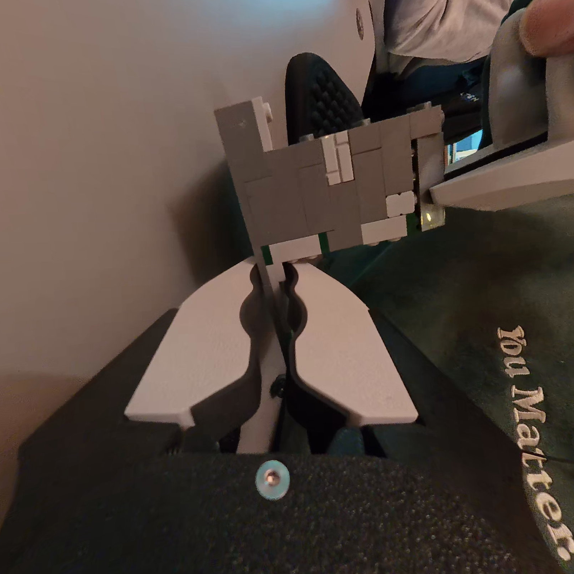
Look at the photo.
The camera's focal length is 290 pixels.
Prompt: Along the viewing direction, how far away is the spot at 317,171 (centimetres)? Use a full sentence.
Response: The z-distance from the camera to the spot at 317,171 is 10.0 centimetres.

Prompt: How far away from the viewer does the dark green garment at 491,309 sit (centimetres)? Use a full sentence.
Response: Along the camera's viewing axis, the dark green garment at 491,309 is 20.8 centimetres out.

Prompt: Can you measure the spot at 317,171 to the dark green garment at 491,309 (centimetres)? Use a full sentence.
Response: Going straight from the spot at 317,171 to the dark green garment at 491,309 covers 17.9 centimetres.

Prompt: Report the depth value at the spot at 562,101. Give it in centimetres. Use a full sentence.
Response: From the viewpoint of this photo, the spot at 562,101 is 7.6 centimetres away.

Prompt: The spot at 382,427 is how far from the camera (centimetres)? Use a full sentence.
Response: From the viewpoint of this photo, the spot at 382,427 is 6.3 centimetres away.

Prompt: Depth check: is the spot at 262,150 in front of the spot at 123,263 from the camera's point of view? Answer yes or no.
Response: Yes

